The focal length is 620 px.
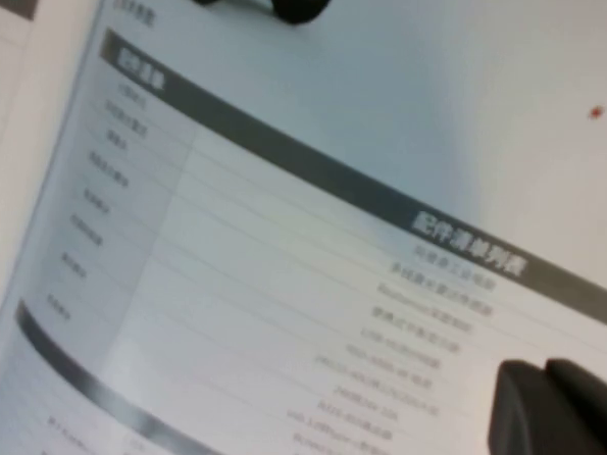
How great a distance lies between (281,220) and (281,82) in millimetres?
32

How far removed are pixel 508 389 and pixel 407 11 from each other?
0.248 ft

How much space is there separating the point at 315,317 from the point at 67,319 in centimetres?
7.5

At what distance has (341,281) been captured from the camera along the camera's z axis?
0.149 m

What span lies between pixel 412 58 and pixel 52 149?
0.355 ft

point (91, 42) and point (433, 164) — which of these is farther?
point (91, 42)

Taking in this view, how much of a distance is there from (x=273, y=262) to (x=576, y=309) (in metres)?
0.071

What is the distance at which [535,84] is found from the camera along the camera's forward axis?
0.421 feet

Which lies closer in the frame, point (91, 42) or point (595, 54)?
point (595, 54)

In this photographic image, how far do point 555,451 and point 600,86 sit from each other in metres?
0.077

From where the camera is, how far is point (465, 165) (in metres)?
0.136

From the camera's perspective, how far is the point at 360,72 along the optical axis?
0.133 metres

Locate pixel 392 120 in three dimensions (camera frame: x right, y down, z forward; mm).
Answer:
(19, -23, 135)

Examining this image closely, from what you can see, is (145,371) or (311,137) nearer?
(311,137)

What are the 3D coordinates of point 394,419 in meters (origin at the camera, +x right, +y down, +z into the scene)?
(0.023, 0.050, 0.159)

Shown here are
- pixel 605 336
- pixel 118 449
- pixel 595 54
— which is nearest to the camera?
pixel 595 54

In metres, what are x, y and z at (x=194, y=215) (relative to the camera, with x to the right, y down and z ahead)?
(-0.027, -0.003, 0.154)

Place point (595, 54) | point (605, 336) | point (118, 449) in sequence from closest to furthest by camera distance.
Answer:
point (595, 54) < point (605, 336) < point (118, 449)

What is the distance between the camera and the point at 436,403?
157 millimetres

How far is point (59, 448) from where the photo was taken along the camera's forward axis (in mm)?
187

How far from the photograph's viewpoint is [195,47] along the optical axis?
144 mm

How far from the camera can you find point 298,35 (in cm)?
13.5

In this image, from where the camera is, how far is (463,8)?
0.411ft
